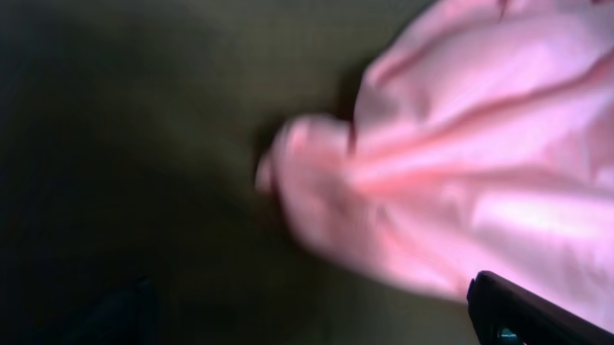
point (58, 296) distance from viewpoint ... 92mm.
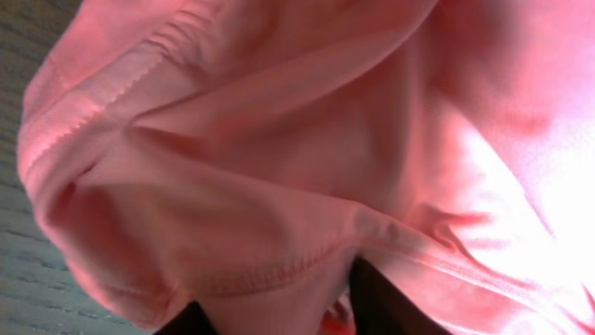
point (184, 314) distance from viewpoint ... 60mm.
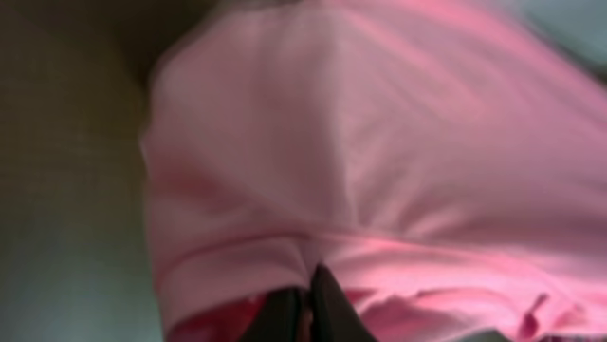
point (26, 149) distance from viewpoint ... 231mm.
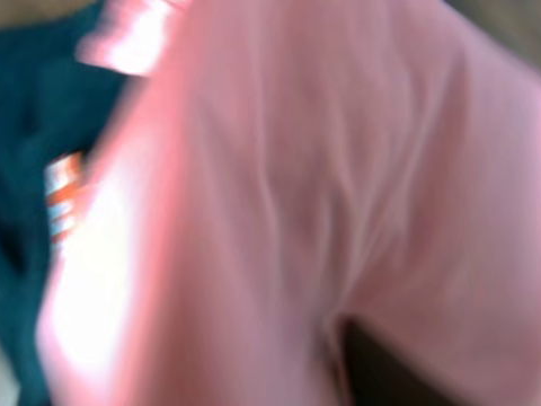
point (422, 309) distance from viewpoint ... 233mm.
